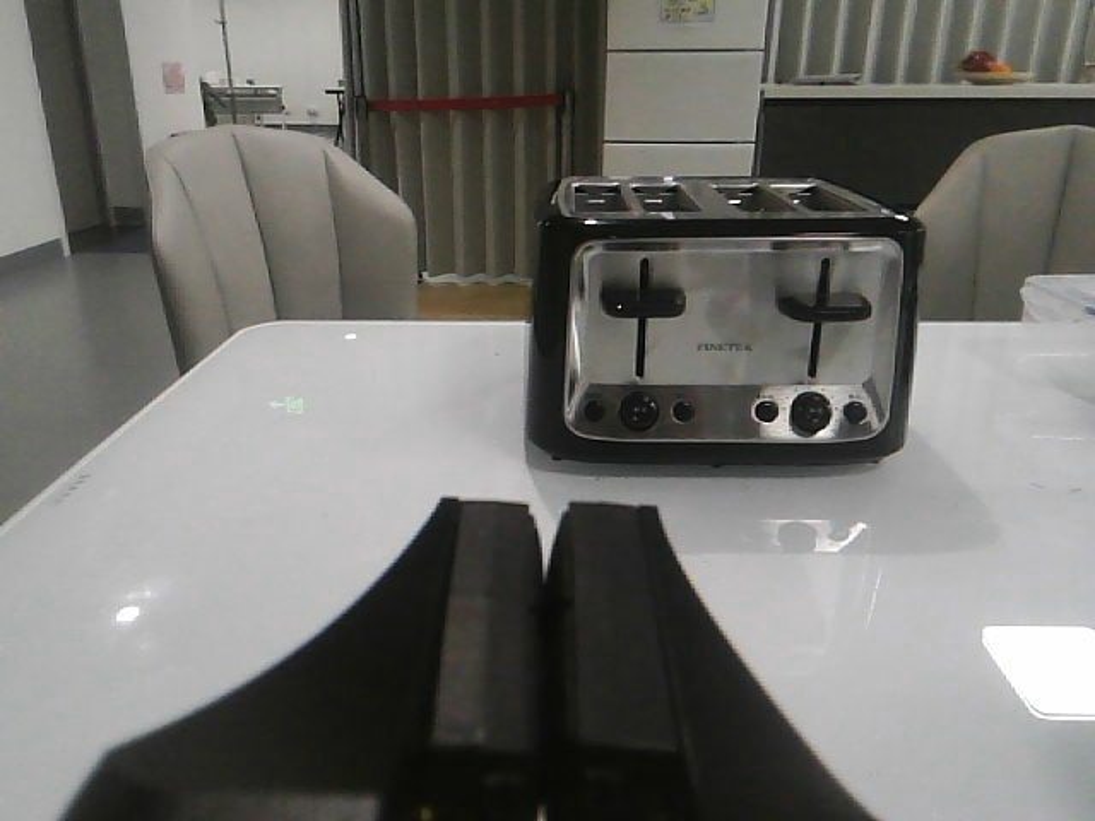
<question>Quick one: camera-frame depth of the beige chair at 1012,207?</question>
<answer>The beige chair at 1012,207 lies at roughly 159.9 cm from the camera.</answer>
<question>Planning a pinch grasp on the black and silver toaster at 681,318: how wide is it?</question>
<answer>Edge to edge, the black and silver toaster at 681,318 spans 24.7 cm.</answer>
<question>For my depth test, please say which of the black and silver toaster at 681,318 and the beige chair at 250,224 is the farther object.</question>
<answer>Checking the black and silver toaster at 681,318 against the beige chair at 250,224, the farther from the camera turns out to be the beige chair.</answer>
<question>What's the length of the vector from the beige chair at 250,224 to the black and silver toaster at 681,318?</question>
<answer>Measured in 3D, the distance from the beige chair at 250,224 to the black and silver toaster at 681,318 is 109.6 cm.</answer>
